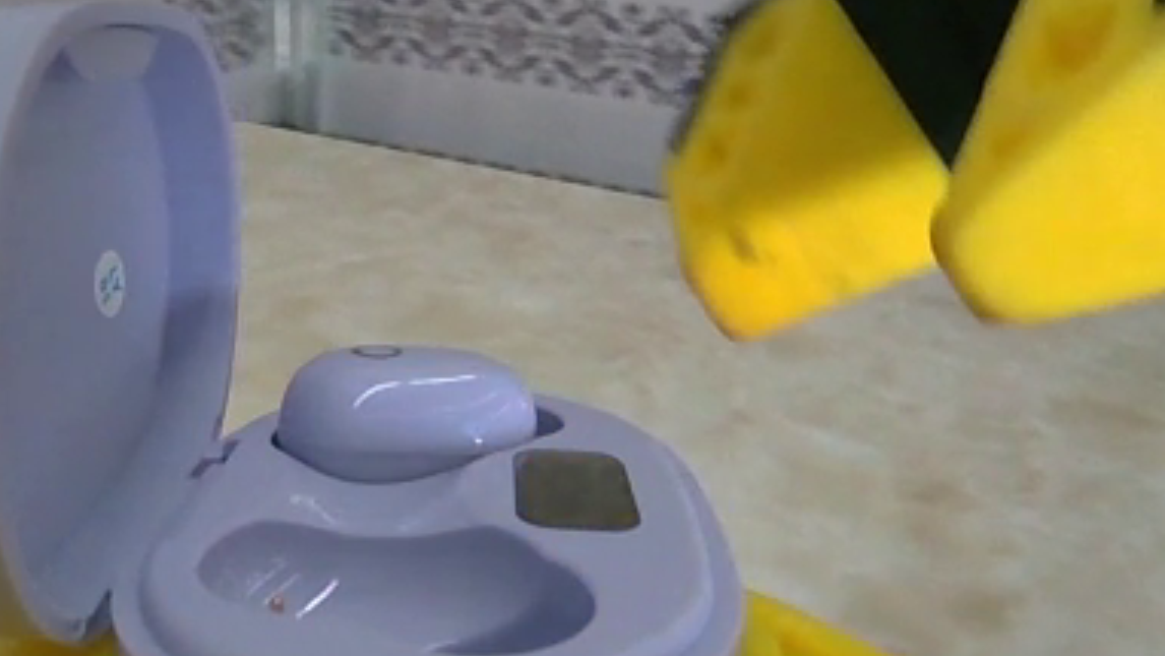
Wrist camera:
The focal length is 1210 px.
In a horizontally flipped copy of this image, which side of the seated lavender earbud at x=379, y=416 would the lid be on, left or right?
(A) right (B) left
(A)

Which side of the seated lavender earbud at x=379, y=416 needs a block so the lid can't slide sideways into it, right or left, from the camera's view?
(A) left (B) right
(A)

Compared with the seated lavender earbud at x=379, y=416, does the lid have more room between it and the photo's bottom edge?
(A) no (B) yes
(B)

